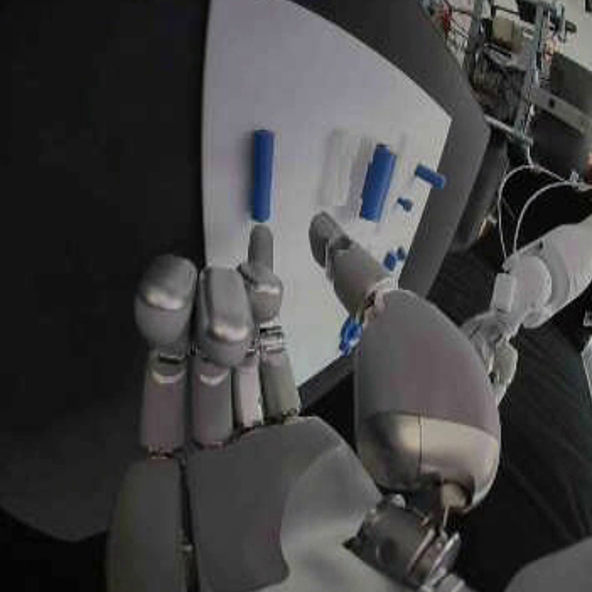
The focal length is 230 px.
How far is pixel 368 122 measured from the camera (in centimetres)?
18.4

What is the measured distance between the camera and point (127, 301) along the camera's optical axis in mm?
141

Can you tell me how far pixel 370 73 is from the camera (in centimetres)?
15.6

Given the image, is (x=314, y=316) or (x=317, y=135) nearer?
(x=317, y=135)

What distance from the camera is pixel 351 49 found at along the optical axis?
13.5 cm

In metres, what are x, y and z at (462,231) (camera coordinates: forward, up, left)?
(1.174, 0.321, -1.054)

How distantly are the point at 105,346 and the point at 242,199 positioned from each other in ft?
0.474

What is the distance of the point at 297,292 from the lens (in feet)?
0.789

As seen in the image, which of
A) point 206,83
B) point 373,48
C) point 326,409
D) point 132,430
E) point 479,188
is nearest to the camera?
point 206,83

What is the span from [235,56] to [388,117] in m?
0.166

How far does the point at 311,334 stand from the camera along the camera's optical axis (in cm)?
30.4

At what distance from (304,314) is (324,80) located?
0.646ft

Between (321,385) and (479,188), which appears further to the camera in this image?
(479,188)

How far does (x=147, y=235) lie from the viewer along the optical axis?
130 millimetres

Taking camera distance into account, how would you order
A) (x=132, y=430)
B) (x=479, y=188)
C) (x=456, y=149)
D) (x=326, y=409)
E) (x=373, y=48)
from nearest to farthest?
(x=373, y=48), (x=132, y=430), (x=456, y=149), (x=326, y=409), (x=479, y=188)

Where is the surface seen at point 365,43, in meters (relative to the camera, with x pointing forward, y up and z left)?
(0.138, 0.170, -0.057)

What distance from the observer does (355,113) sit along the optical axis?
170 mm

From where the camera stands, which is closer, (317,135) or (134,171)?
(134,171)

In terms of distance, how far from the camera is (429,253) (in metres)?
0.529

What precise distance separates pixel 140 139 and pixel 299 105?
0.107 meters

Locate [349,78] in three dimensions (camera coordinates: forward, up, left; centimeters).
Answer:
(14.9, 14.3, -4.3)

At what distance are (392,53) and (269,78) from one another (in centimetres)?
13.7

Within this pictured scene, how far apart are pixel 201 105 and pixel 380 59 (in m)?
0.161
